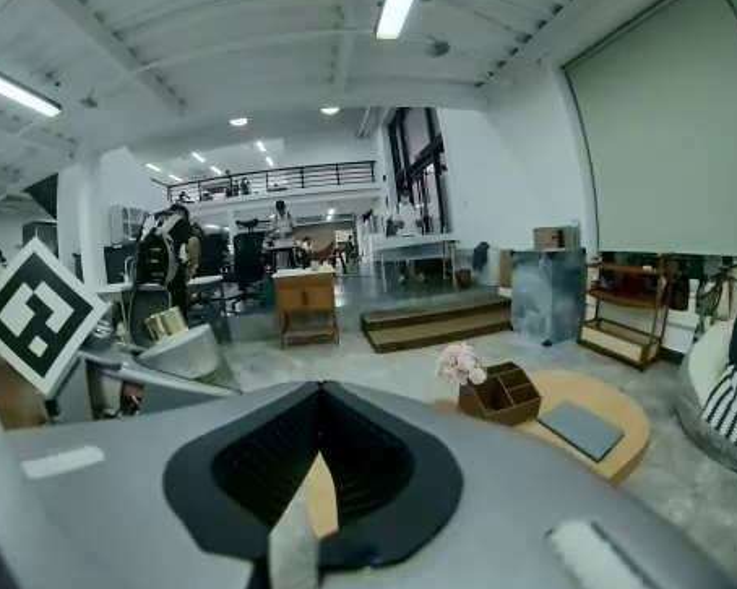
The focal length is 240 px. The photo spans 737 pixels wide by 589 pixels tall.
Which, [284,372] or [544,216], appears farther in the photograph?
[544,216]

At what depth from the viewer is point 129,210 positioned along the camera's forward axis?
2950 millimetres

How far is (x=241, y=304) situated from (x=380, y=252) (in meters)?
1.966

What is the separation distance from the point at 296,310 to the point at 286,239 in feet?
6.848

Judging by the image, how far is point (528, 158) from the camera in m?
2.164

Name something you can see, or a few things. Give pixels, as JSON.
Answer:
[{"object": "container", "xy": [164, 326]}]

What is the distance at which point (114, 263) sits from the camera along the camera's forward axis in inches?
80.57

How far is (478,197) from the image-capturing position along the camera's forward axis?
10.174 ft

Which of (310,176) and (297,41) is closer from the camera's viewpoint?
(297,41)

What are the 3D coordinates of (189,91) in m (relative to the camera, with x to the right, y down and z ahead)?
(-1.756, -2.061, 1.561)

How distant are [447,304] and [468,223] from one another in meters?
1.471

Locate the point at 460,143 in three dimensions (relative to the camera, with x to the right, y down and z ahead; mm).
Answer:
(1395, -2108, 3120)

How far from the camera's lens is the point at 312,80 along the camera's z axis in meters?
1.942

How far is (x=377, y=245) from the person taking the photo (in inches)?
124.15

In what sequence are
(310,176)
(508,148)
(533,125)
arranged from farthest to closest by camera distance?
(310,176), (508,148), (533,125)

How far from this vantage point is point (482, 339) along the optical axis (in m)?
2.206

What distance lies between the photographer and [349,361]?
2026 mm

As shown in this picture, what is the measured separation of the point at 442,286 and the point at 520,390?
8.660ft
